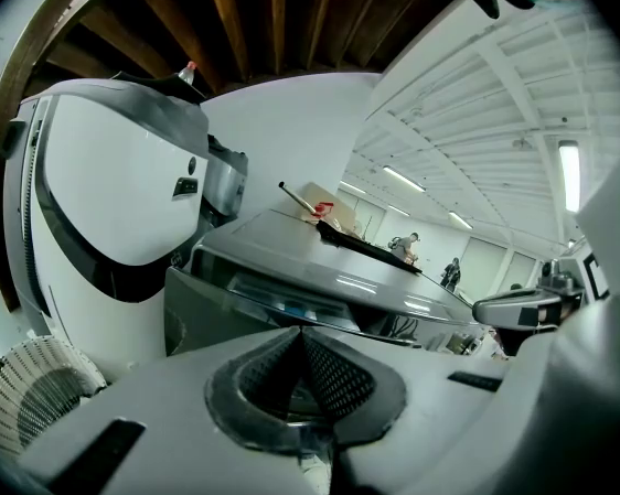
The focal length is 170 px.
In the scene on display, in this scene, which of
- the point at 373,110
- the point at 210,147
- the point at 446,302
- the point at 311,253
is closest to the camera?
the point at 311,253

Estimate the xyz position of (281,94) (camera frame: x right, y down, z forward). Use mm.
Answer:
(-226, -1344, 1131)

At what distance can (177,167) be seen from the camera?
12.33 inches

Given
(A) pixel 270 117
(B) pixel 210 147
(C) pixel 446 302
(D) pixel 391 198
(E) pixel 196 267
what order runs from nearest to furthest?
(E) pixel 196 267, (C) pixel 446 302, (B) pixel 210 147, (A) pixel 270 117, (D) pixel 391 198

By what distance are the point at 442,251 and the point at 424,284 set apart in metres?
5.657

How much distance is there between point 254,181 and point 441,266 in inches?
220.26

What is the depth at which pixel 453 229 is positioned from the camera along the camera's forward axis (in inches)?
172.05

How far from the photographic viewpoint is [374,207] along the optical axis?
4.907 meters

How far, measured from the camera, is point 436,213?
443.7cm

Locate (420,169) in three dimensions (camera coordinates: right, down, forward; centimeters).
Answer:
(233.5, -162.3, 296.9)

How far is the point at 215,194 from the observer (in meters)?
0.865

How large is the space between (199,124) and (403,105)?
96.66 inches

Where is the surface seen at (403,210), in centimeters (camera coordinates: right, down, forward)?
(300.3, -119.5, 495.0)

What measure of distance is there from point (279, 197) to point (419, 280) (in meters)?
1.350

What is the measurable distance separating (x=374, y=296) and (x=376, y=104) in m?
2.412

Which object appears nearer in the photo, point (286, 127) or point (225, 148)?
point (225, 148)

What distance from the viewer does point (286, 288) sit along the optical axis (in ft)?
0.474

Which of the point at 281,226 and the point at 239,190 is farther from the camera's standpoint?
the point at 239,190

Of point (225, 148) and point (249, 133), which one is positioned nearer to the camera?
point (225, 148)

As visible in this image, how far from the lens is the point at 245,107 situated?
1.120 metres

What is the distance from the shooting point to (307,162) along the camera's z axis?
1.415 metres

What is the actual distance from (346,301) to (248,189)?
1.495 metres

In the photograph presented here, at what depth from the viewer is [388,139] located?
247.2 centimetres
